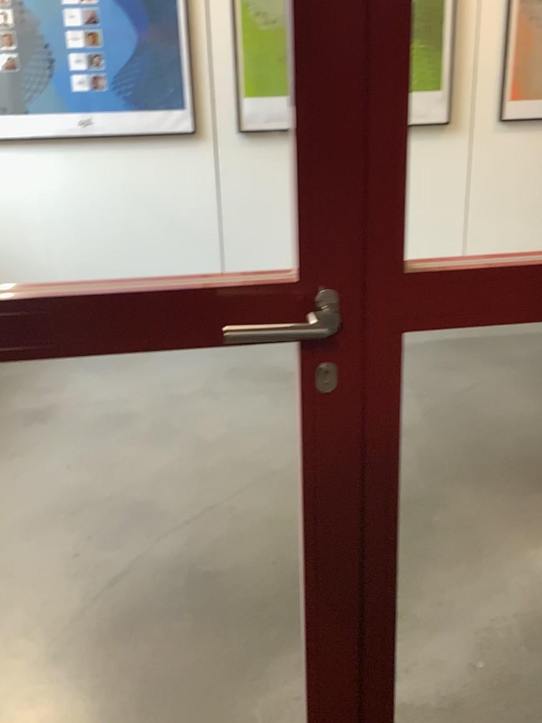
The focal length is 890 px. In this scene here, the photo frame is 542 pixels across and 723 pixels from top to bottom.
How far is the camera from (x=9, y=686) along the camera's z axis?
82.5 inches

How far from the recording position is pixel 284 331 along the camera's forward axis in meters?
1.25

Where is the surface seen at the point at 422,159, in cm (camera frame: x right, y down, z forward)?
(68, -90, 395)

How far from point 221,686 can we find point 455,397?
162cm

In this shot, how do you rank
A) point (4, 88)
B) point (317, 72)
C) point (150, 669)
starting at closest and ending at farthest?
point (317, 72), point (150, 669), point (4, 88)

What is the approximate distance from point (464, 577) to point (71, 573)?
105 centimetres

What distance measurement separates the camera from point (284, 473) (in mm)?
2893

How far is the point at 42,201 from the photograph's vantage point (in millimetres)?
3827

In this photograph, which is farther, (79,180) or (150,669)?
(79,180)

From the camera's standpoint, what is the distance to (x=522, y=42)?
374cm

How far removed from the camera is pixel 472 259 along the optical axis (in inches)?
50.1

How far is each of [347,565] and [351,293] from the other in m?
0.46

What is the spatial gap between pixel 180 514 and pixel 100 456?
0.47 meters

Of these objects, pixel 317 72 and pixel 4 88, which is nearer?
pixel 317 72

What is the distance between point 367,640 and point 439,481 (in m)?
1.35

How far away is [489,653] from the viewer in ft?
6.85

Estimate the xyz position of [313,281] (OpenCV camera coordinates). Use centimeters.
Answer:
(6, -11, 122)

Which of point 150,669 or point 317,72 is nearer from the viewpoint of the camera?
point 317,72

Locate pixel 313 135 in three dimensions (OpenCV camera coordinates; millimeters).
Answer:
(56, -294, 1151)

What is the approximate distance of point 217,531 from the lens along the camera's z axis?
2603mm

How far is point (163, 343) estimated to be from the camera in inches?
48.8

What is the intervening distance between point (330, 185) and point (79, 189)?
2.84 metres

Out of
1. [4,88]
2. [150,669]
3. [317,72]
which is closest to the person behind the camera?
[317,72]
